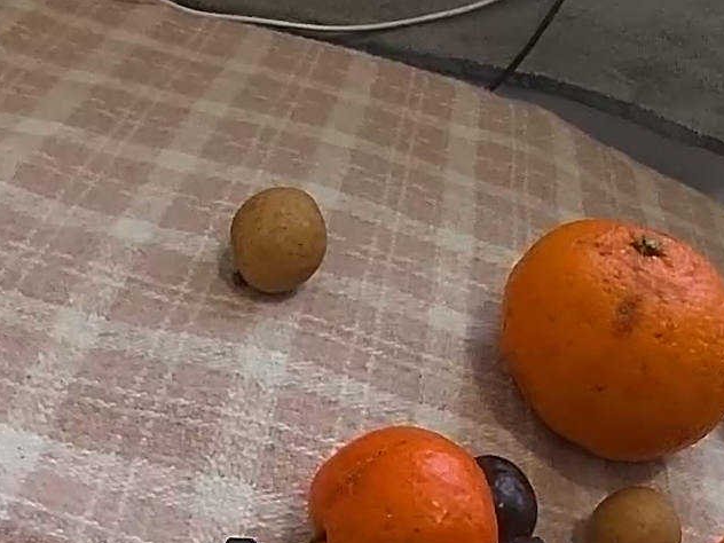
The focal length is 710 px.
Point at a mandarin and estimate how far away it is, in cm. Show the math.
Location: (404, 530)
Opposite edges: (314, 534), (499, 528)
Span in pixels = sqrt((499 - 314)^2 + (534 - 528)^2) = 185 px
Actual span: about 3.5 cm
Depth = focal length * actual span / span in pixels = 710 * 3.5 / 185 = 13.4 cm
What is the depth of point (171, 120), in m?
0.23
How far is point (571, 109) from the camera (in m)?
0.34
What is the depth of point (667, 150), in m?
0.35
